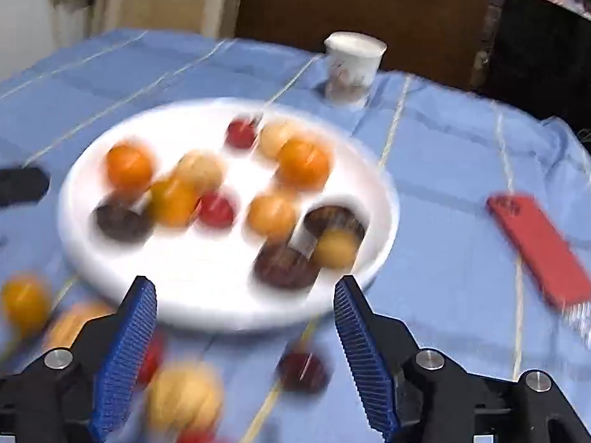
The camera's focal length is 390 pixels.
### How wide does the hand have to open to take the paper cup at (355, 55) in centimeters?
5.9 cm

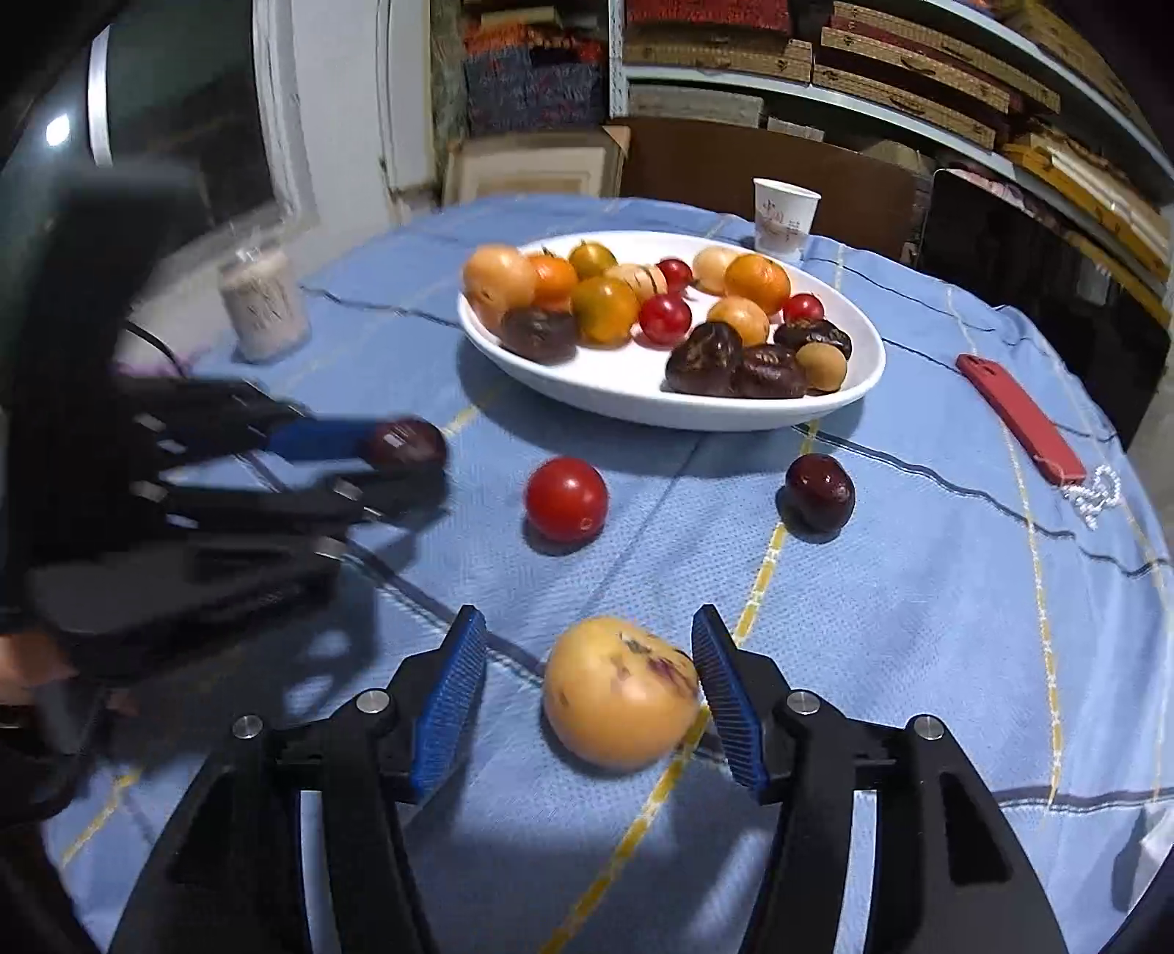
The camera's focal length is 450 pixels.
### How wide does the hand have to open to take the red tomato at (564, 492) in centimeters?
2.9 cm

